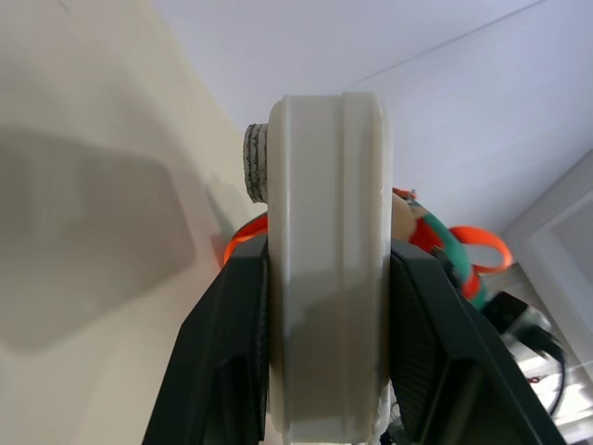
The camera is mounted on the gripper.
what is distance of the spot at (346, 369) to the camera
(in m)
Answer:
The depth is 0.077 m.
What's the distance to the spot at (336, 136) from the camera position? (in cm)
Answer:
7.9 cm from the camera.
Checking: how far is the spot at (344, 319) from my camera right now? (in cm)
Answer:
About 7.6 cm.
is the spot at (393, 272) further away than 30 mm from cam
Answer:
Yes
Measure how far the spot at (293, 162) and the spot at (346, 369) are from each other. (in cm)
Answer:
About 4.5 cm apart.
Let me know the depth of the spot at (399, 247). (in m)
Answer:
I'd say 0.086 m.
